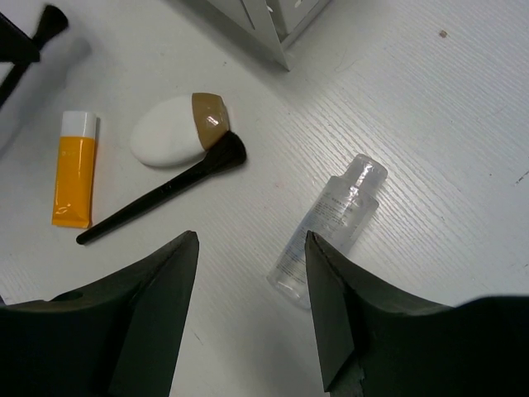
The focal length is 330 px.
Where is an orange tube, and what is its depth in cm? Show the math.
Pixel: (72, 203)
Edges: (71, 226), (78, 112)
Size in pixels = sqrt((78 - 71)^2 + (226 - 112)^2) = 114 px
Physical size ≈ 11.4 cm
Depth = focal length * physical size / size in pixels = 330 * 11.4 / 114 = 33.0 cm
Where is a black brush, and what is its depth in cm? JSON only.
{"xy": [226, 155], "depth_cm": 27.9}
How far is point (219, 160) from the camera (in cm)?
28.0
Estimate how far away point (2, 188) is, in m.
0.361
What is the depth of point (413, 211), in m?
0.250
